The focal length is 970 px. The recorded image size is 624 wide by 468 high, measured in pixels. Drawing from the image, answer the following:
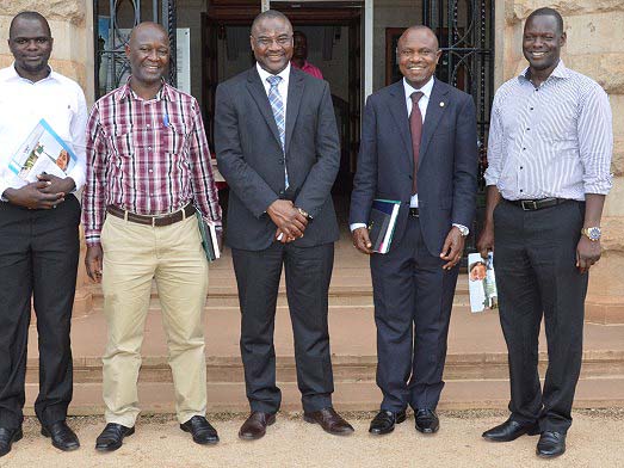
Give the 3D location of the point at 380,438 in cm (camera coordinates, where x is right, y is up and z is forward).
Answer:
(34, -102, 488)

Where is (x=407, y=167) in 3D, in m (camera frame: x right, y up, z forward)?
(0.47, 0.33, 4.80)

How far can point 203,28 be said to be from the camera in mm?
13634

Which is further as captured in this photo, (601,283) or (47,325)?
(601,283)

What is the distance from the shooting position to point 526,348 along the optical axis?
4797mm

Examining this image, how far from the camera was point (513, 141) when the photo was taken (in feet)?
15.2

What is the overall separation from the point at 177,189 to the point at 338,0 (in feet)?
24.2

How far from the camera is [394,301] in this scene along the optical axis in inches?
193

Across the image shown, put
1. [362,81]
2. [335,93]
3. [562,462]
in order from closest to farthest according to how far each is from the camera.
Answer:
1. [562,462]
2. [362,81]
3. [335,93]

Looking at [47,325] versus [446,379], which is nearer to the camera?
[47,325]

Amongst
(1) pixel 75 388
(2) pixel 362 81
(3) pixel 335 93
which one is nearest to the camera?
(1) pixel 75 388

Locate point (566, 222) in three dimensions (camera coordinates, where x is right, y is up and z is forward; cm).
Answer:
(117, 5, 452)

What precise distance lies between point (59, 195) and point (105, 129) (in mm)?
382

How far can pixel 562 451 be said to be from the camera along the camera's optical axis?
4.68 m

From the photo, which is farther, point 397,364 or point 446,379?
point 446,379

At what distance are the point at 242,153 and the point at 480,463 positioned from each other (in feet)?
6.11

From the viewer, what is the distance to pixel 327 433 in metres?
4.94

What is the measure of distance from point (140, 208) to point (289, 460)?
1385 mm

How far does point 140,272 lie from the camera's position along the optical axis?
464cm

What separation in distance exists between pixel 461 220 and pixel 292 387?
5.04 feet

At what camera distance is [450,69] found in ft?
23.7

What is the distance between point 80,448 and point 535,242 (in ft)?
7.93

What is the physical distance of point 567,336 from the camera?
466cm
